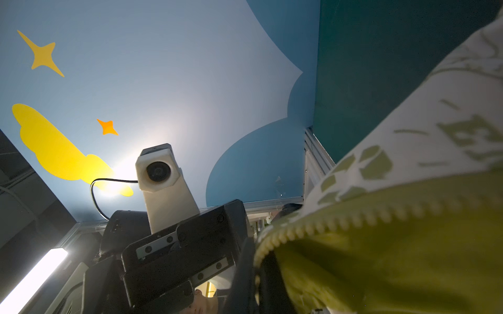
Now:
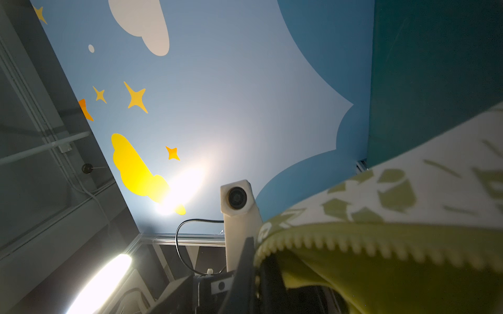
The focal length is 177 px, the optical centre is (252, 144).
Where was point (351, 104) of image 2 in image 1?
[301, 72]
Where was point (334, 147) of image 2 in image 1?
[284, 116]
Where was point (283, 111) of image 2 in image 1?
[234, 78]
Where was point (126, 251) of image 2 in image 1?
[59, 245]
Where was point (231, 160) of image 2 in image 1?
[181, 133]
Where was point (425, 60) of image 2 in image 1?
[361, 22]
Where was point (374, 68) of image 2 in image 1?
[320, 34]
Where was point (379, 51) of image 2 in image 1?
[324, 15]
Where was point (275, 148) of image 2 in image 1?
[228, 118]
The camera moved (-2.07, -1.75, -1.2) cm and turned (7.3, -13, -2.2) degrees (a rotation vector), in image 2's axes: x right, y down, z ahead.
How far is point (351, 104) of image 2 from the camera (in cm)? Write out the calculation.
In image 1: (301, 72)
Lens distortion: small
Without the rotation = (301, 72) rotated by (-7.3, 13, 2.2) degrees = (347, 95)
Disparity in y = 95 - 104 = -9 px, too small to triangulate
Depth ≈ 48.6 cm
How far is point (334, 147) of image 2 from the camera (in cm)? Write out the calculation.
In image 1: (284, 116)
Lens distortion: small
Without the rotation = (284, 116) rotated by (-7.3, 13, 2.2) degrees = (328, 140)
Disparity in y = 140 - 147 = -7 px, too small to triangulate
Depth ≈ 53.8 cm
